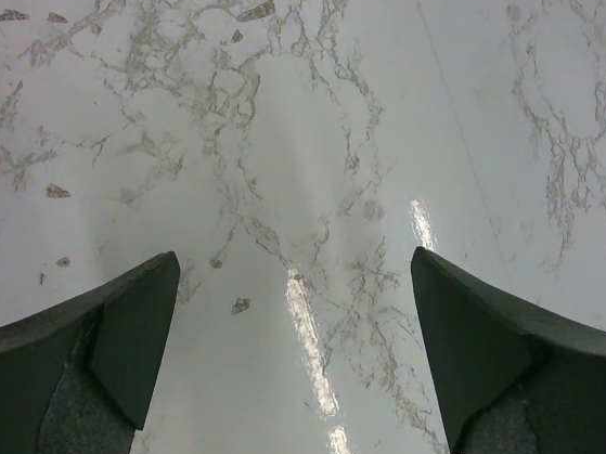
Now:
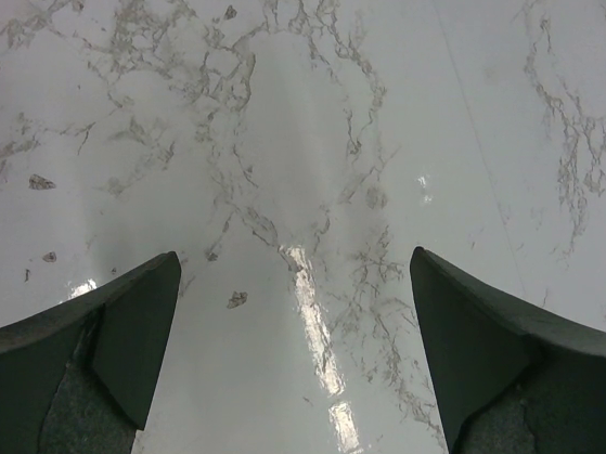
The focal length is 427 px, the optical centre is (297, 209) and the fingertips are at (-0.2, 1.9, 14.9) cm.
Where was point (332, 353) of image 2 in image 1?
[331, 359]
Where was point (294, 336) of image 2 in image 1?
[294, 342]
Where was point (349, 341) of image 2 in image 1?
[347, 348]
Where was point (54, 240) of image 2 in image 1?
[68, 245]
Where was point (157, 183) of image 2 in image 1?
[166, 193]
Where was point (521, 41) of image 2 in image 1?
[509, 66]
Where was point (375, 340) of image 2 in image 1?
[373, 347]
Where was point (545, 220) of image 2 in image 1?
[535, 234]
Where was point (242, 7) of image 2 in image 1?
[248, 31]
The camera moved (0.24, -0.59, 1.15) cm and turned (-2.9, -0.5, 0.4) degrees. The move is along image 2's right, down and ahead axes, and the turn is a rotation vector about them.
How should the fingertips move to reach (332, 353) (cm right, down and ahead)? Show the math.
In image 1: (331, 359)
Lens distortion: small
Without the rotation = (331, 359) rotated by (2.9, 0.5, -0.4) degrees = (335, 335)
Disparity in y = 335 − 353 = -18 px
Pixels from centre = 335 − 209 = 126 px
Depth = (focal length × move down − pixels from centre × move ahead) ÷ disparity = (427 × (-0.59) − 126 × 1.15) ÷ (-18) = (-251.93 − 144.9) ÷ (-18) = -396.83 ÷ (-18) = 22.0 cm
Right of the camera = (x − centre x) × depth ÷ focal length = (332 − 297) × 22.0 ÷ 427 = 1.8 cm
Down from the camera = (y − centre y) × depth ÷ focal length = (353 − 209) × 22.0 ÷ 427 = 7.4 cm
Offset = (right, down, depth) − fingertips = (1.8, 7.4, 22.0) − (-0.2, 1.9, 14.9) = (2.0, 5.5, 7.1) cm
Between the fingers? no
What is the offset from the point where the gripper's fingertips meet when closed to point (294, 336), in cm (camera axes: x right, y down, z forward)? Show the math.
In image 1: (294, 342)
Lens distortion: small
Without the rotation = (294, 342) rotated by (2.9, 0.5, -0.4) degrees = (299, 319)
Disparity in y = 319 − 336 = -17 px
Pixels from centre = 319 − 209 = 110 px
Depth = (focal length × move down − pixels from centre × move ahead) ÷ disparity = (427 × (-0.59) − 110 × 1.15) ÷ (-17) = (-251.93 − 126.5) ÷ (-17) = -378.43 ÷ (-17) = 22.3 cm
Right of the camera = (x − centre x) × depth ÷ focal length = (294 − 297) × 22.3 ÷ 427 = -0.2 cm
Down from the camera = (y − centre y) × depth ÷ focal length = (336 − 209) × 22.3 ÷ 427 = 6.6 cm
Offset = (right, down, depth) − fingertips = (-0.2, 6.6, 22.3) − (-0.2, 1.9, 14.9) = (0.0, 4.7, 7.4) cm
Between the fingers? no
